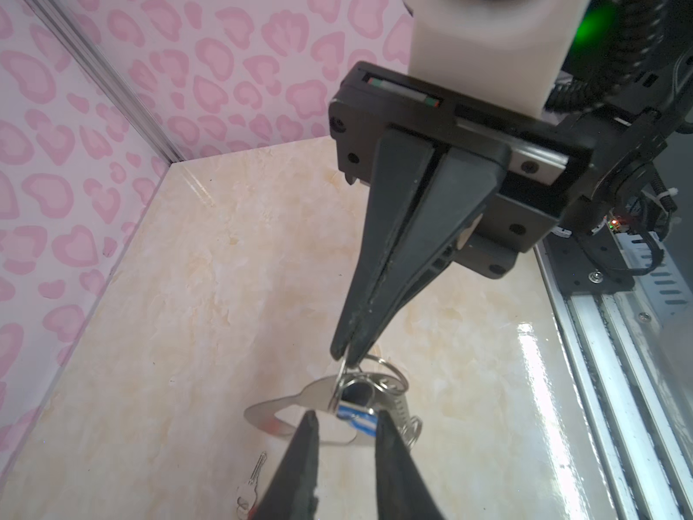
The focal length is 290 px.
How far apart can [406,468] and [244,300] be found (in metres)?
0.413

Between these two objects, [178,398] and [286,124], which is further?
[286,124]

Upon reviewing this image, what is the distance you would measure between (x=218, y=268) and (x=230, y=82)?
1.224 feet

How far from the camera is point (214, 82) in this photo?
59.8 centimetres

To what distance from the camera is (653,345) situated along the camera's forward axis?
29.9 centimetres

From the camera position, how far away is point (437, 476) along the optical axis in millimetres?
286

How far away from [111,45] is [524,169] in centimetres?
75.5

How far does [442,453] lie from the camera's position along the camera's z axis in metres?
0.294

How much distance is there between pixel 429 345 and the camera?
350mm

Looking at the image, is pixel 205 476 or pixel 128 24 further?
pixel 128 24

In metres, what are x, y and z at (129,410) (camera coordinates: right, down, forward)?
(-0.298, 0.193, 0.396)

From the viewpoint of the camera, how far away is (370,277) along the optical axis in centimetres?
10.1

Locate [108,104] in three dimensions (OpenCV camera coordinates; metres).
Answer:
(-0.489, -0.298, 0.590)

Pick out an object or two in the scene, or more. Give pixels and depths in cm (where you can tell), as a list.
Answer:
- blue tag (357,416)
- silver key (254,479): 32.0 cm

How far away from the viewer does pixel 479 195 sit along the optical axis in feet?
0.321

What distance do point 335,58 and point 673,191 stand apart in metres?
0.544

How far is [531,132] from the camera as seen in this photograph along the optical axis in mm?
105

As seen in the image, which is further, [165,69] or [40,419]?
[165,69]
